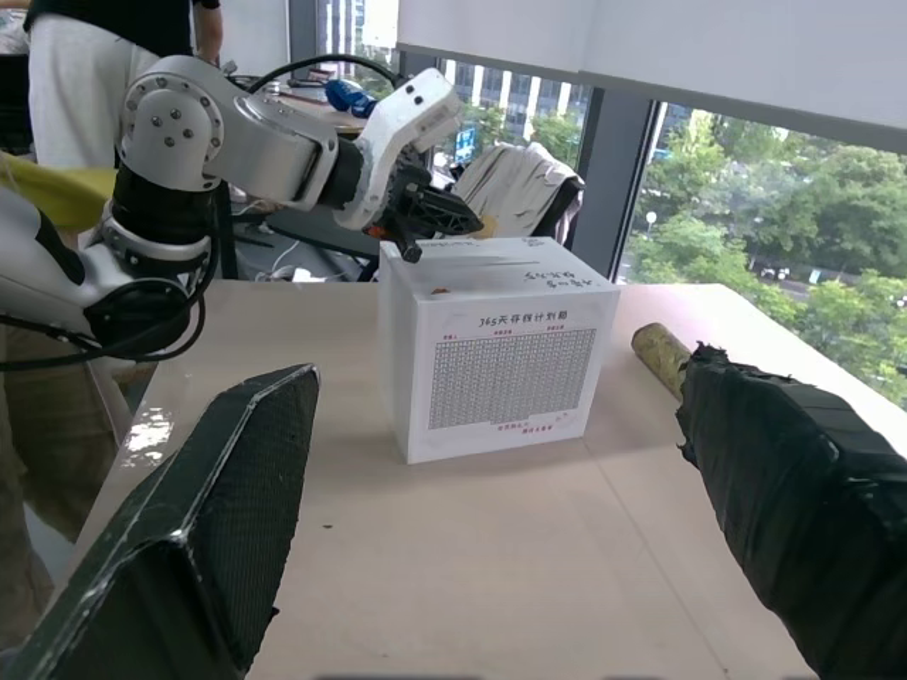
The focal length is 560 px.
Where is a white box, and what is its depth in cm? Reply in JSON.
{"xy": [496, 326], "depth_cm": 40.6}
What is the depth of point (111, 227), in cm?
34.0
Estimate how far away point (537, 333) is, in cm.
41.9
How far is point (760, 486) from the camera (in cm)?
7.6
